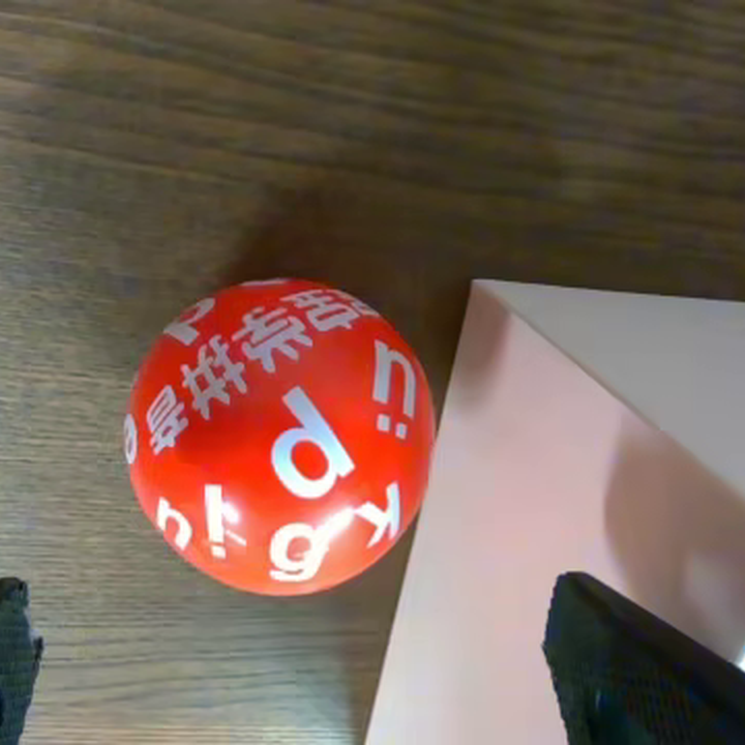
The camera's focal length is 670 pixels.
Depth to the red numbered ball seen at 280,416, please. Answer in m. A rough figure will do. Just the number.
=> 0.11
